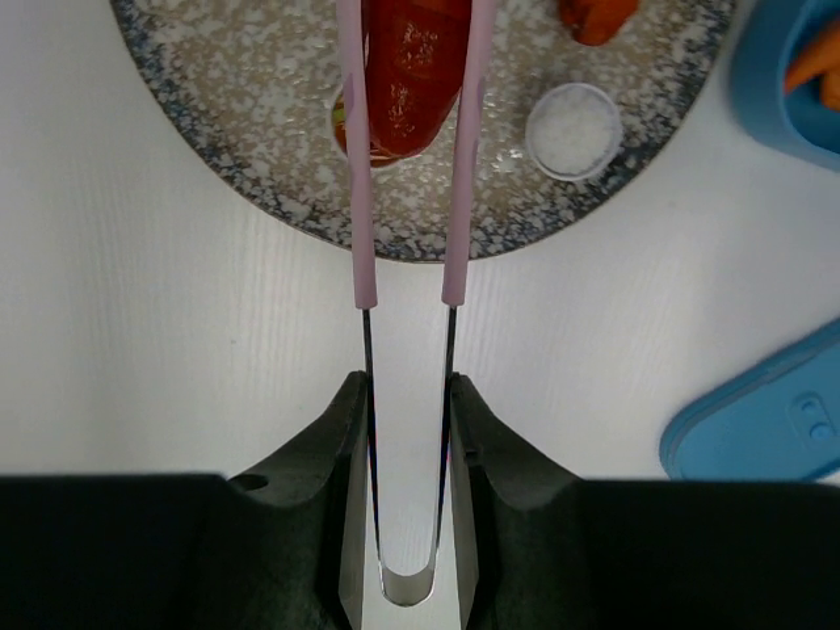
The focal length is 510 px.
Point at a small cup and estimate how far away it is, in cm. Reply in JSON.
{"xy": [599, 92], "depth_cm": 22.7}
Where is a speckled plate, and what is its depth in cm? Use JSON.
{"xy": [243, 72], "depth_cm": 23.8}
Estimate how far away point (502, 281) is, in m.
0.290
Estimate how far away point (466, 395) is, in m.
0.120
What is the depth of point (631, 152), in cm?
25.0
